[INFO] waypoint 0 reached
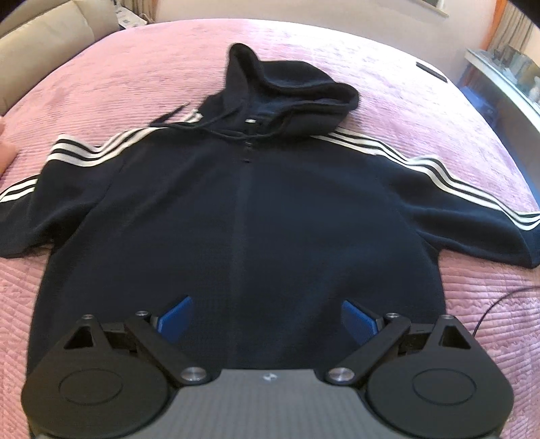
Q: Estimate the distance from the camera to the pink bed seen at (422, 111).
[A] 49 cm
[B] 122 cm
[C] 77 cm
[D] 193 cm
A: [A] 49 cm
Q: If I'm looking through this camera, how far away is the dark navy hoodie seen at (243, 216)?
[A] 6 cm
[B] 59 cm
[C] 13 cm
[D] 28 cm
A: [D] 28 cm
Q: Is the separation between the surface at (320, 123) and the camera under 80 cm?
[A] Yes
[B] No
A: [A] Yes
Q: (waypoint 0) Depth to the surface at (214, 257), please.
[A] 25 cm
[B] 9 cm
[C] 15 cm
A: [A] 25 cm
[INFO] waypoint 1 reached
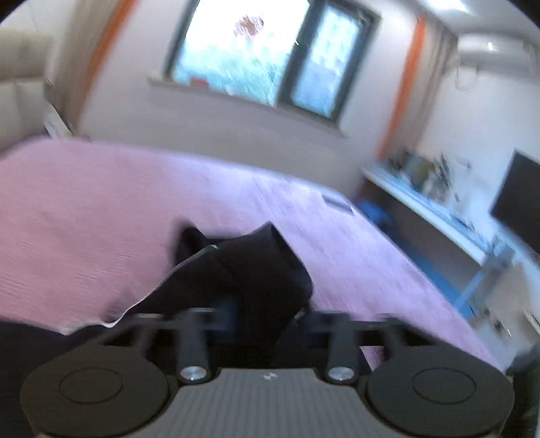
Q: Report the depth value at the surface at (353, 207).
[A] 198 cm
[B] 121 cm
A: [B] 121 cm
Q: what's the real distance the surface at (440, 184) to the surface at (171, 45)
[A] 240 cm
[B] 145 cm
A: [A] 240 cm
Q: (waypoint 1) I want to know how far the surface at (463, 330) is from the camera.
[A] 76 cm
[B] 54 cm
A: [B] 54 cm
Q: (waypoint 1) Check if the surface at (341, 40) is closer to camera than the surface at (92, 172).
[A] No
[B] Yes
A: [A] No
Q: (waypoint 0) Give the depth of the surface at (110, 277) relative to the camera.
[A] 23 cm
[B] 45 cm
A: [A] 23 cm
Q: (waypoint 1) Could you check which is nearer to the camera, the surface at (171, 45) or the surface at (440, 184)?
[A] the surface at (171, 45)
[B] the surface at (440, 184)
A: [A] the surface at (171, 45)
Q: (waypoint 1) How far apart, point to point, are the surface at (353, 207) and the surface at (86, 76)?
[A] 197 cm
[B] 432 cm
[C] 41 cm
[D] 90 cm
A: [A] 197 cm
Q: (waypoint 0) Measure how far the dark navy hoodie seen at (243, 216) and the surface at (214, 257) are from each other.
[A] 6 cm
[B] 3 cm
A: [A] 6 cm
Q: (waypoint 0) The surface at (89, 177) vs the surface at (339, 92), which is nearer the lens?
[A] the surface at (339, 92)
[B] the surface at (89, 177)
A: [B] the surface at (89, 177)
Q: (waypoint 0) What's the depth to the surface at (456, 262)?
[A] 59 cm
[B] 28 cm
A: [B] 28 cm
